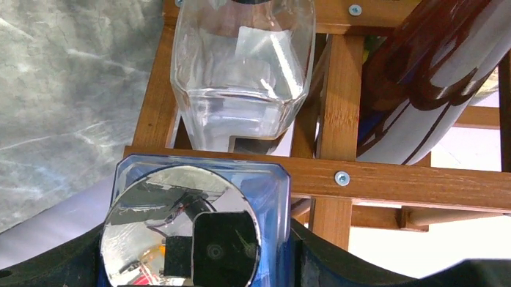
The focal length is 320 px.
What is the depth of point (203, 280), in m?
0.09
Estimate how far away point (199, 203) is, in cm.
9.3
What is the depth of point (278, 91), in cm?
14.7
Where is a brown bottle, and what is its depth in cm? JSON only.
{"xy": [431, 65], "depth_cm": 15.1}
